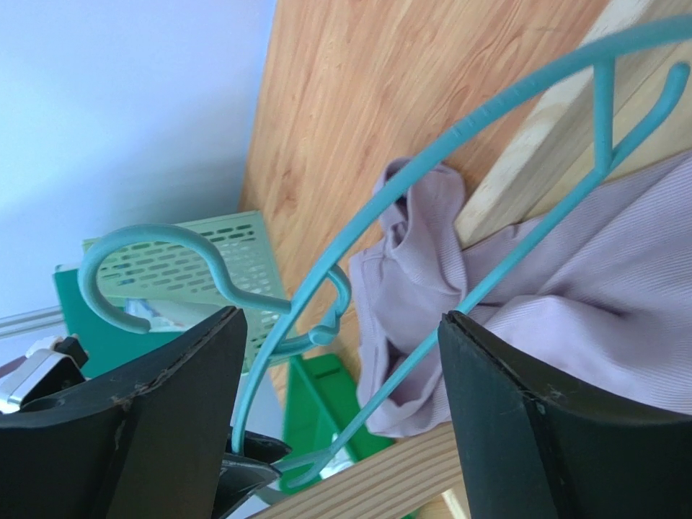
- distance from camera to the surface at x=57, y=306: 93.9 centimetres.
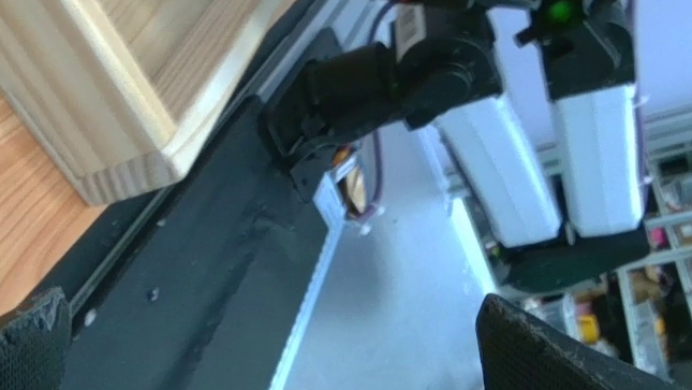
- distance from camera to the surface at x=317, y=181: 50.1 centimetres.
